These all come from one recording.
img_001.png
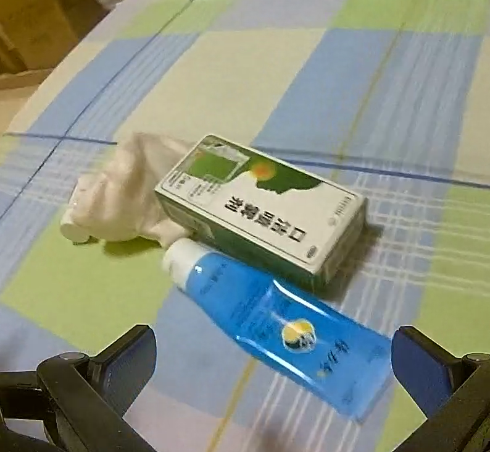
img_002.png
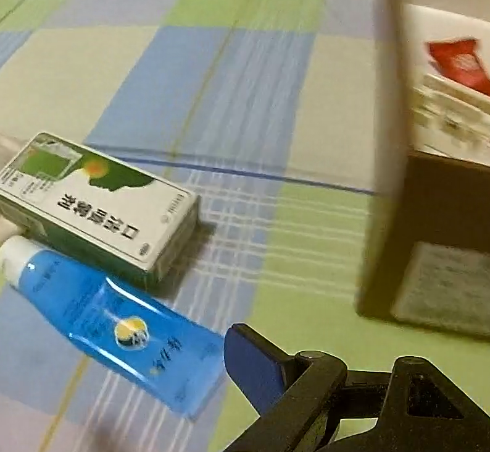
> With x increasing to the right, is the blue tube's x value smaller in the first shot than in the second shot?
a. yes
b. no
b
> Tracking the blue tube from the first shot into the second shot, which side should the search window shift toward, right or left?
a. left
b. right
a
